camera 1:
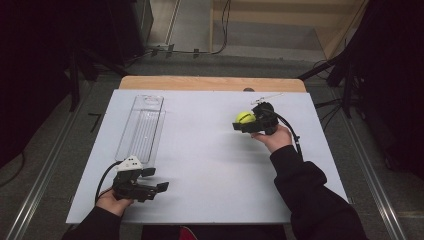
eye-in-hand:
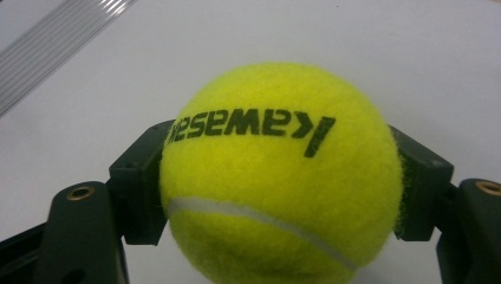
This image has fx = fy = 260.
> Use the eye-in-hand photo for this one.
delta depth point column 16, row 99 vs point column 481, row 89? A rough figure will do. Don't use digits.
ten centimetres
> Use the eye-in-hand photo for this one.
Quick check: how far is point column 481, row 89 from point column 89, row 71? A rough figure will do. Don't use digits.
thirty-three centimetres
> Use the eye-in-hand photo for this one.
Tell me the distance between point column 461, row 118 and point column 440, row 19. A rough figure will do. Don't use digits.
nine centimetres
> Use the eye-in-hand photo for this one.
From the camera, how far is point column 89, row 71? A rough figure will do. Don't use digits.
twenty-six centimetres
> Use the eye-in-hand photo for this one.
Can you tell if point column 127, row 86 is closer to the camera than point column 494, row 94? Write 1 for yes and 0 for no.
0
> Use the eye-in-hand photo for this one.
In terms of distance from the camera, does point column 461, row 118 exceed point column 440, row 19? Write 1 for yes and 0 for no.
0
